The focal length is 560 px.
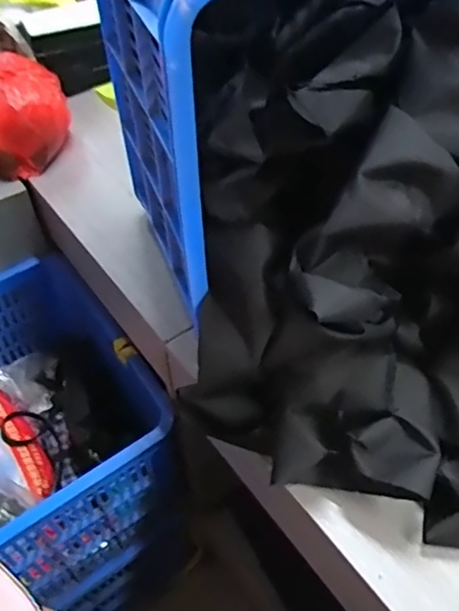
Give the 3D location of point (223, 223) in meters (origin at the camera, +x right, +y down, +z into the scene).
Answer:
(-0.006, -0.075, 0.504)

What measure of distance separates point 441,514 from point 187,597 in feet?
2.647

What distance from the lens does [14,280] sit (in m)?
0.909

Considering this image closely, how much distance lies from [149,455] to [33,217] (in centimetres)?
40.7

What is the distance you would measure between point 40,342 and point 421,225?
0.778m

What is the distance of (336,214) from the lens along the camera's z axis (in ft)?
1.445

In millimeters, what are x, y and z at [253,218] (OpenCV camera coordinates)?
(22, -80, 506)

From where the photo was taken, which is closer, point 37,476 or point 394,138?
point 394,138

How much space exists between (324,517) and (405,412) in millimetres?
131

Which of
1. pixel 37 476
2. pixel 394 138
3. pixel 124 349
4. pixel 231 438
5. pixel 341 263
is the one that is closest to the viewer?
pixel 394 138

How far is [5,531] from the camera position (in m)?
0.667

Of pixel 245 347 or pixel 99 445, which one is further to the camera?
pixel 99 445

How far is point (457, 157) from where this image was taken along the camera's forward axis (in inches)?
17.50

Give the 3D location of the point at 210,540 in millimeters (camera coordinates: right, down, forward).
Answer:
(-39, 477, 1157)

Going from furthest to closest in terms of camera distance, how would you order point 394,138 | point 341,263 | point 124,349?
1. point 124,349
2. point 341,263
3. point 394,138

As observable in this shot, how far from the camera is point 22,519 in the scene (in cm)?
66.6

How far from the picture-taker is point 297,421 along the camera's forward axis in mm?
500

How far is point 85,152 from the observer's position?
2.954 ft

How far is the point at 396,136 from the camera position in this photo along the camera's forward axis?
1.420ft

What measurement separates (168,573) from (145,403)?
0.481 meters

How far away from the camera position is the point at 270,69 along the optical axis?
487 mm

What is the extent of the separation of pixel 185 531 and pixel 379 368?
78.7 centimetres

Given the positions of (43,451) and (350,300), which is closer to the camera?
(350,300)
